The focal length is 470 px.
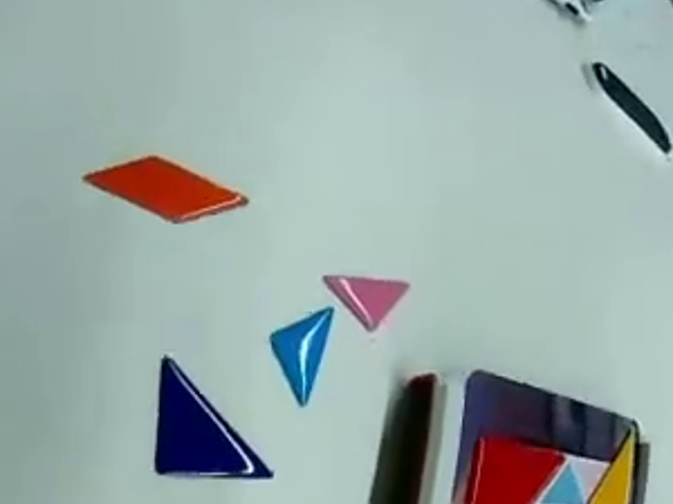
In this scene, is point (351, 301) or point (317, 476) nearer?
point (317, 476)

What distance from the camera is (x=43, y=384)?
0.445ft

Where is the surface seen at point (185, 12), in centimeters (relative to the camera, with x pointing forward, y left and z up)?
(21.7, 6.8, 12.9)

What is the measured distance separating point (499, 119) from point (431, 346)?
0.518ft

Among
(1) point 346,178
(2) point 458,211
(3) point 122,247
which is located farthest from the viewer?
(2) point 458,211

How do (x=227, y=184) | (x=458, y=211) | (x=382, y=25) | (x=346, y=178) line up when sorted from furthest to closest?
(x=382, y=25), (x=458, y=211), (x=346, y=178), (x=227, y=184)

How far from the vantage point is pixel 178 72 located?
0.20 metres

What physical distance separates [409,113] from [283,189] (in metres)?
0.09

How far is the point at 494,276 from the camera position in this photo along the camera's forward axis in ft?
0.76

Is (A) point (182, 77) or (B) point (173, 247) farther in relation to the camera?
(A) point (182, 77)

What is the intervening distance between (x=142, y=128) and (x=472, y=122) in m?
0.18

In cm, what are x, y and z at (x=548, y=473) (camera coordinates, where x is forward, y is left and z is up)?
(18.6, -10.4, -9.2)

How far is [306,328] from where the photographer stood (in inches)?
7.14

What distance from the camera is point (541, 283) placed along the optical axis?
24.5 cm

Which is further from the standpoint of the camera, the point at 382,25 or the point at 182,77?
the point at 382,25

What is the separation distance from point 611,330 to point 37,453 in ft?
1.03

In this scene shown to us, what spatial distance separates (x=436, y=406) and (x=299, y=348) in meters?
0.06

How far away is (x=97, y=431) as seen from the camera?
138 mm

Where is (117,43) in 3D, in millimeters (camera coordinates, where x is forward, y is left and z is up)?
(196, 95, 106)

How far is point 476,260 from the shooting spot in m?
0.23

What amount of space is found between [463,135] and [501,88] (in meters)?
0.07

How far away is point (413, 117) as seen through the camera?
24.6 cm

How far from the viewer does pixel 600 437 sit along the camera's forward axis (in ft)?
0.69
